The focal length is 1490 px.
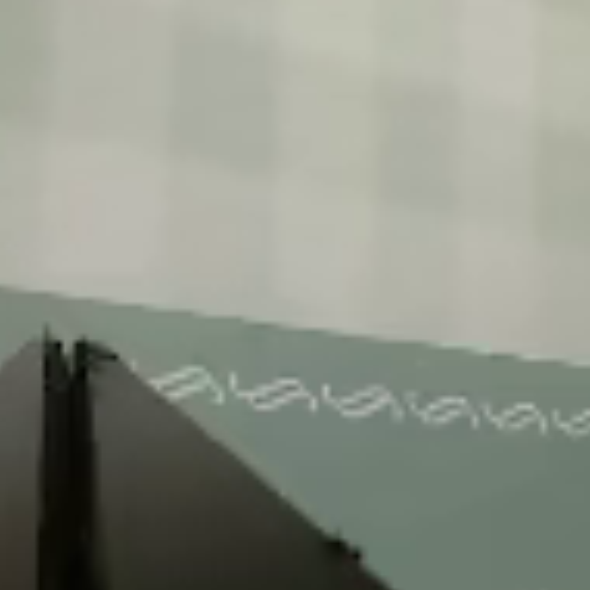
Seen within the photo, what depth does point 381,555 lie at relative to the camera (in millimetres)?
435

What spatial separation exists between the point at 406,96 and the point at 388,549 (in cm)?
13.3

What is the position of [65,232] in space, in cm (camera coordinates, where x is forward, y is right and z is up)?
(36.1, -5.6, 1.5)

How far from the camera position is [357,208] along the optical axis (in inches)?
17.22

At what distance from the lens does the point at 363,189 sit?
0.439 m

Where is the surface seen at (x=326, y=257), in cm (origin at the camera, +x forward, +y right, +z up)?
(42.6, 0.9, 1.1)

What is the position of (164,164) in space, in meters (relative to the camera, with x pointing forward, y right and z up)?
(0.386, -0.034, 0.034)

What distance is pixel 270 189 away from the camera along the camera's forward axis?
413mm

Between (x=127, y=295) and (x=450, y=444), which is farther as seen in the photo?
(x=450, y=444)

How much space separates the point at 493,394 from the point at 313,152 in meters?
0.102

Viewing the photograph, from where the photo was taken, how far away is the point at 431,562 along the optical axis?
0.449 m

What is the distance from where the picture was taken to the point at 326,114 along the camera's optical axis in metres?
0.430

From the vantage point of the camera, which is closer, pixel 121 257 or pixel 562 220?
pixel 121 257

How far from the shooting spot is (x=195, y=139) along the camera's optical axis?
394 millimetres

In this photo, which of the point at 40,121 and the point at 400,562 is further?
the point at 400,562

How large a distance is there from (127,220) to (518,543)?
177mm

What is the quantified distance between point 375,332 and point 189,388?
74mm

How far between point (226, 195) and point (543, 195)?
14.1cm

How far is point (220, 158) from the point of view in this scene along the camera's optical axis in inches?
15.74

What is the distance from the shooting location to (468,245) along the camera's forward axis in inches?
18.59

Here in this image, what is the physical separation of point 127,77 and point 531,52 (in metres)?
0.174
